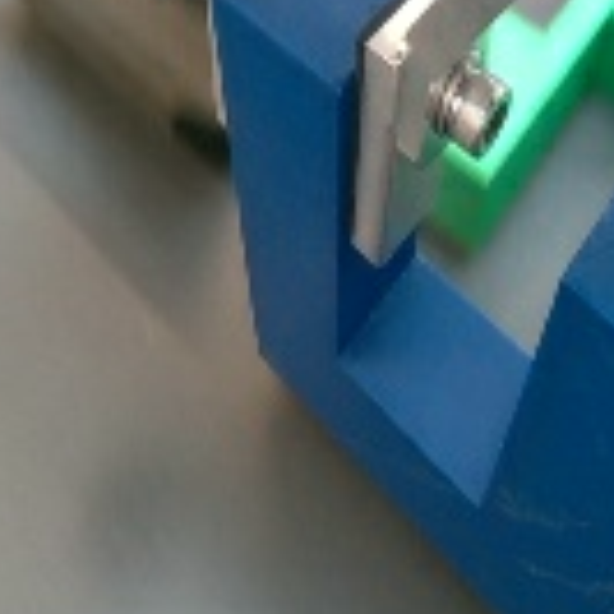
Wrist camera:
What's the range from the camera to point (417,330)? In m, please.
Close to 0.173 metres.
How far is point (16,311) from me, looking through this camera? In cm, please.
Roughly 23.1 centimetres from the viewpoint.
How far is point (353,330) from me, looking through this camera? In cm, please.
Estimated at 17.1 centimetres.
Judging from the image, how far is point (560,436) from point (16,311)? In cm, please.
Close to 17.7 centimetres.
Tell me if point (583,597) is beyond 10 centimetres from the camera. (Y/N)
Y.
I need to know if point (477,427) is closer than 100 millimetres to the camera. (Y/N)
N.
